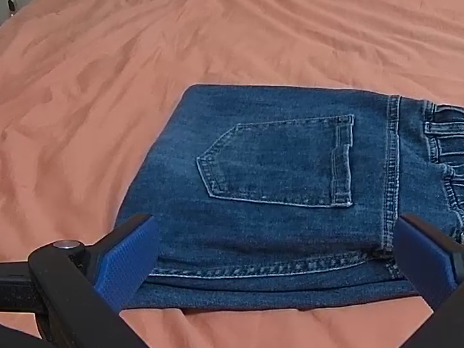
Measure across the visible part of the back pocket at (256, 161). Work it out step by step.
Actual span ≈ 13.6 cm
Opposite edges: (196, 161), (349, 161)
Span in the image = 349 − 196 = 153 px
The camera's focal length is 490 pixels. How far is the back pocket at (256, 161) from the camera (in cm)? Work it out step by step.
Distance = focal length × actual span / span in the image = 490 × 13.6 / 153 = 43.6 cm
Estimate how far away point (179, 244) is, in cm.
36.5
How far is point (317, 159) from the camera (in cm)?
42.5
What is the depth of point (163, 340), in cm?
31.7
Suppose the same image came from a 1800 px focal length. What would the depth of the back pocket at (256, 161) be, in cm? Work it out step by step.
Distance = focal length × actual span / span in the image = 1800 × 13.6 / 153 = 160.0 cm
